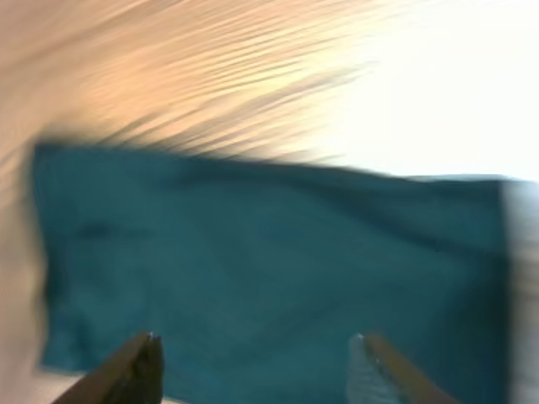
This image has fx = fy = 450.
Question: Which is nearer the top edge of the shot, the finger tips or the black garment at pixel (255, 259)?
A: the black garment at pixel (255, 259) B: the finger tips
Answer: A

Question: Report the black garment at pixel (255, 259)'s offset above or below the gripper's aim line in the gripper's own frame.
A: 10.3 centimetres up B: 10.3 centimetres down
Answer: B

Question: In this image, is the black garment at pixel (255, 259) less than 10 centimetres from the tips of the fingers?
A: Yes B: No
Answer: B

